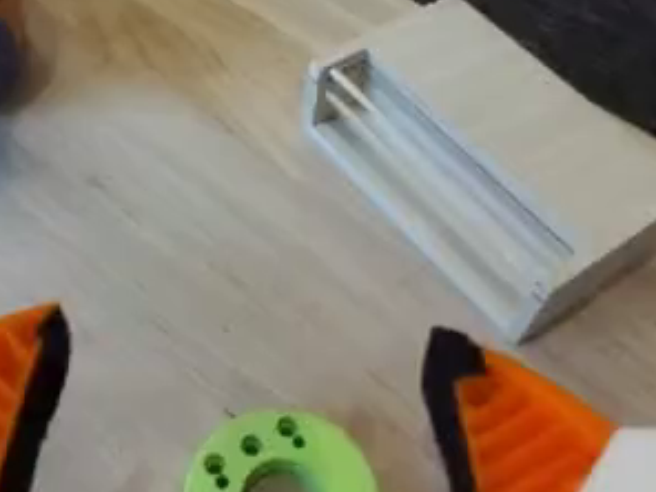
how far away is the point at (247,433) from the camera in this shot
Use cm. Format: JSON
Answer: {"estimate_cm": 37}
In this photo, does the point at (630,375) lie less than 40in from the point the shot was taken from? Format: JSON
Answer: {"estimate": true}
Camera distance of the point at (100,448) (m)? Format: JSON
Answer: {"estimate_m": 0.37}
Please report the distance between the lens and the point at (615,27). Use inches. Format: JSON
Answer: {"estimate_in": 78}
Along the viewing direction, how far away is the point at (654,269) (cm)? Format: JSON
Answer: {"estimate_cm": 47}
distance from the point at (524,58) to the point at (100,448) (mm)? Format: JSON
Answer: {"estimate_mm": 316}
